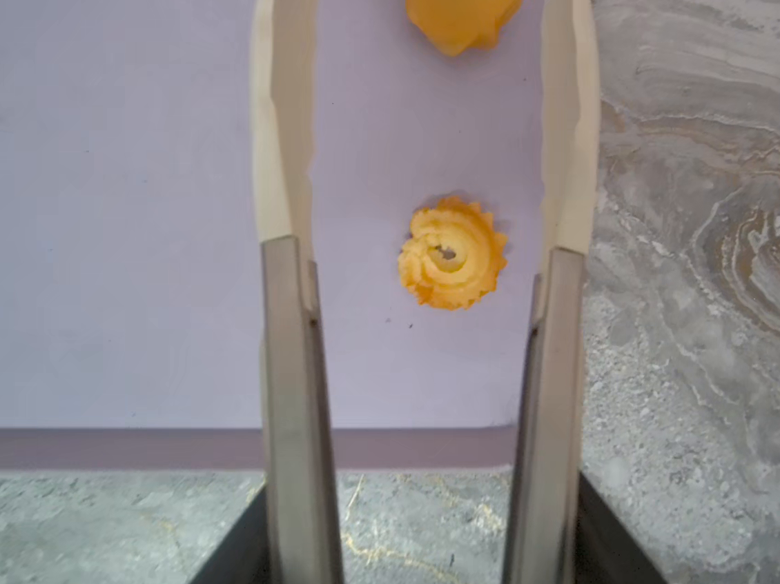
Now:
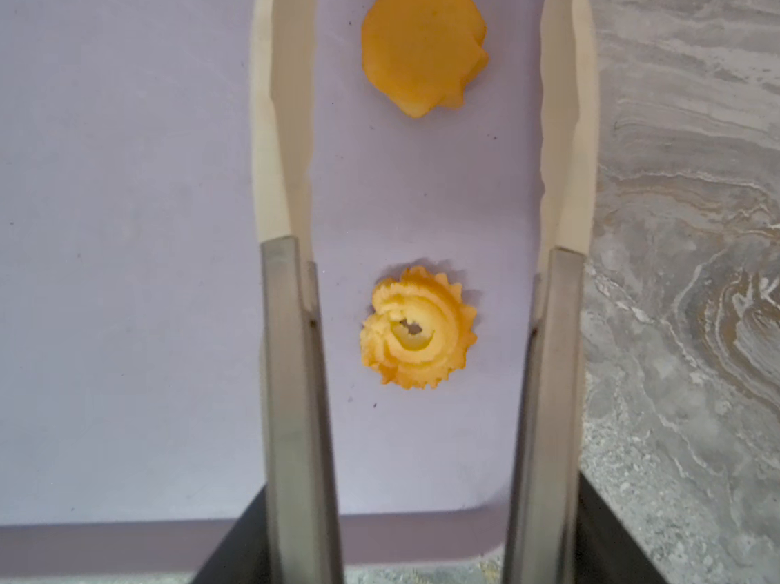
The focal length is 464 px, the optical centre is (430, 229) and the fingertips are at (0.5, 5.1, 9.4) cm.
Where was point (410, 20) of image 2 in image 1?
out of view
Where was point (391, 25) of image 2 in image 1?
out of view
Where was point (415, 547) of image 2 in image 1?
[445, 457]
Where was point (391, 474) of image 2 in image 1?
[420, 392]
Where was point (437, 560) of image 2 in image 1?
[466, 471]
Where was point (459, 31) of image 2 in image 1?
out of view
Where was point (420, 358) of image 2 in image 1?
[454, 280]
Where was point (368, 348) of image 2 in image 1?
[406, 269]
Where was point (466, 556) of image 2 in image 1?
[495, 465]
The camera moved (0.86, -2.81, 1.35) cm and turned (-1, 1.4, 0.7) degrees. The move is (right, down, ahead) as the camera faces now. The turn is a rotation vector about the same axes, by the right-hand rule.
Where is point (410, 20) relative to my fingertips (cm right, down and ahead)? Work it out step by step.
Match in image 1: out of view, so can't triangulate
Depth by eye ≈ 15.2 cm
Right of the camera ≈ -0.6 cm
Down from the camera ≈ -6.4 cm
Offset = (right, down, depth) - fingertips = (-0.6, -6.4, 15.2) - (0.5, 5.1, 9.4) = (-1.1, -11.5, 5.8) cm
Would closing now pinch that exact spot? no
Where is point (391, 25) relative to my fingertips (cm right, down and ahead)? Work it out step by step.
Match in image 1: out of view, so can't triangulate
Depth by eye ≈ 15.2 cm
Right of the camera ≈ -1.3 cm
Down from the camera ≈ -6.2 cm
Offset = (right, down, depth) - fingertips = (-1.3, -6.2, 15.2) - (0.5, 5.1, 9.4) = (-1.8, -11.3, 5.8) cm
Would closing now pinch that exact spot? no
